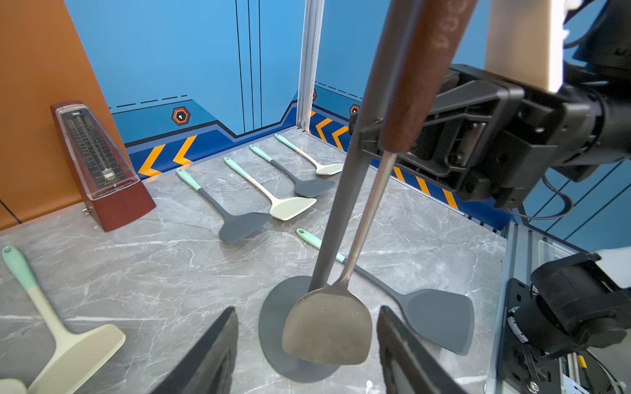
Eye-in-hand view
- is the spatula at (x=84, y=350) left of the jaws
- Yes
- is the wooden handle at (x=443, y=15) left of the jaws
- No
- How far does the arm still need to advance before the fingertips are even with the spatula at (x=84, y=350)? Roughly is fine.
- About 10 cm.
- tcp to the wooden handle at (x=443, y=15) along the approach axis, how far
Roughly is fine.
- I'd say 3 cm.
